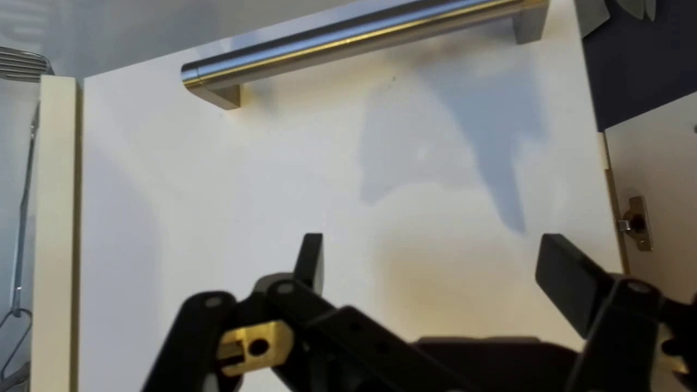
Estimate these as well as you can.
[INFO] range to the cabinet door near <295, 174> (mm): 222
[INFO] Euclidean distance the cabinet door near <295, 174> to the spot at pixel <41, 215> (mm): 168
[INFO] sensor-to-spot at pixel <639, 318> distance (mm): 93
